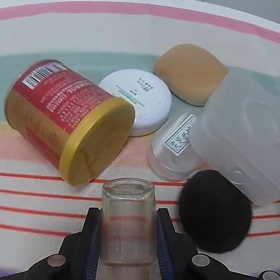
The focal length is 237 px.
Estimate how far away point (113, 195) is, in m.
0.115
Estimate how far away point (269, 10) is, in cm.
80.4
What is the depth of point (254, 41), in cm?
24.7
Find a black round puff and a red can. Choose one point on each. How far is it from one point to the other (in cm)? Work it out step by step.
Black round puff: at (216, 216), depth ≈ 13.3 cm
Red can: at (69, 123), depth ≈ 11.1 cm
Gap across the image ≈ 9.7 cm
Depth gap = 13.3 − 11.1 = 2.2 cm
Distance = √(gap across the image² + depth gap²) = √(9.7² + 2.2²) = 9.9 cm
